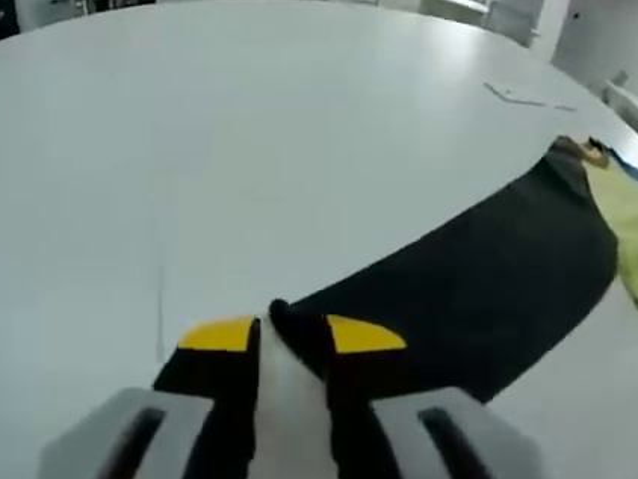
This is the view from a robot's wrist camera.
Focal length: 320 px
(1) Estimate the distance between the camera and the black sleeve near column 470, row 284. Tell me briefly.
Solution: Looks like 168mm.
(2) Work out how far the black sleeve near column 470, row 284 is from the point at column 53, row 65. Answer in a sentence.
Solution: The distance is about 546mm.
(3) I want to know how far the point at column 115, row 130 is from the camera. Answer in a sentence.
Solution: The camera is 208mm from the point at column 115, row 130.
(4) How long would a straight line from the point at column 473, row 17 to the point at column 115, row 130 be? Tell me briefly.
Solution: Somewhere around 3324mm.
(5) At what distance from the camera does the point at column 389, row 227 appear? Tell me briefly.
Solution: Maybe 190mm.
